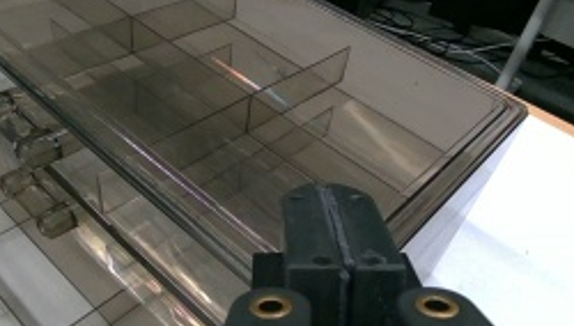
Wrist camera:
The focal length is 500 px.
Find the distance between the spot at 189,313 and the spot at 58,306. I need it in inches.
Best guess: 3.6 inches.
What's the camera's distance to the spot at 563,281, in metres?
Approximately 0.263 metres.
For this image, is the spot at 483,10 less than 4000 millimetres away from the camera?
yes
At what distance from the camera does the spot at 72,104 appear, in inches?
I'd say 5.7 inches.
